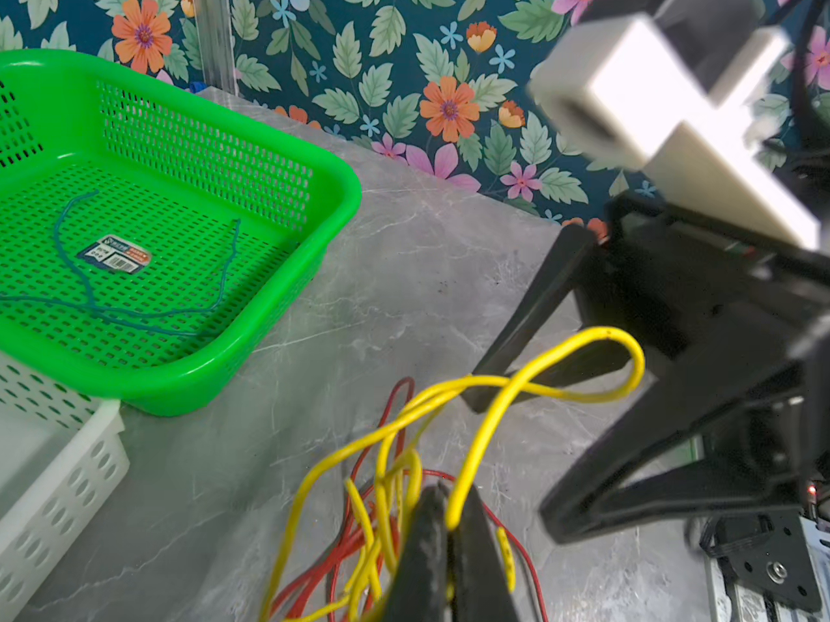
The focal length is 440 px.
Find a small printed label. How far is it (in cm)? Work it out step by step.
Location: (115, 254)
Edges: (91, 245), (145, 267)
Apparent size = √((145 - 91)² + (267 - 245)²) = 58 px
Actual size ≈ 5.5 cm
Depth = focal length × actual size / apparent size = 440 × 5.5 / 58 = 41.7 cm
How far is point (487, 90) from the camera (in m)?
0.61
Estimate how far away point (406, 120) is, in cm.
66.8
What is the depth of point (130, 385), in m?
0.24
